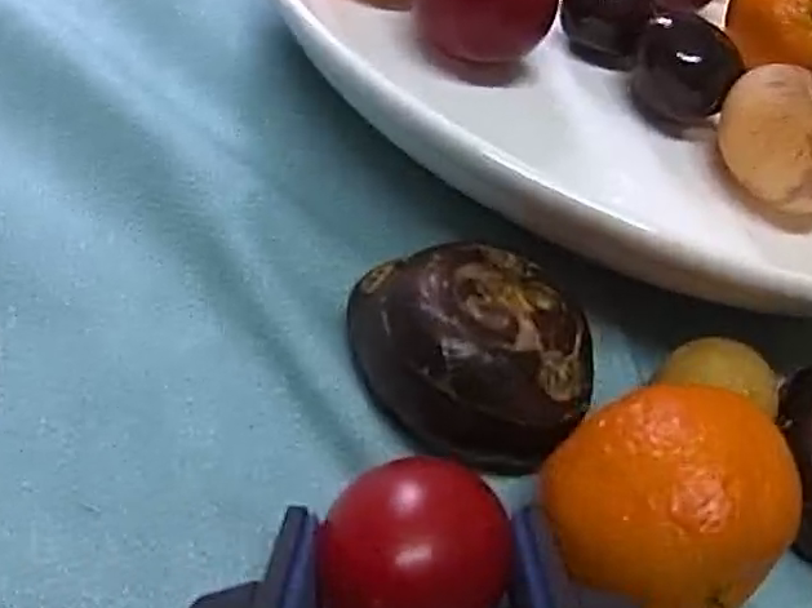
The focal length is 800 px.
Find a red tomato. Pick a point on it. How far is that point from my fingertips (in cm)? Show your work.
Where the fingertips would meet: at (408, 534), depth ≈ 13.1 cm
Red tomato: at (413, 547), depth ≈ 10.6 cm
Ahead = object depth − fingertip depth = 10.6 − 13.1 = -2.5 cm
Right of the fingertips ≈ 0.1 cm
Down from the fingertips ≈ -0.4 cm
Distance = √(ahead² + right² + down²) = √((-2.5)² + 0.1² + (-0.4)²) = 2.5 cm
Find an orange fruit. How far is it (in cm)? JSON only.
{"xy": [671, 501], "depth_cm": 10.5}
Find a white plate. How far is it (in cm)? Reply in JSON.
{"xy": [550, 146], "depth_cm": 19.7}
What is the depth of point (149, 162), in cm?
17.2
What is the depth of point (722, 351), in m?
0.149
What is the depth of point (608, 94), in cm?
22.0
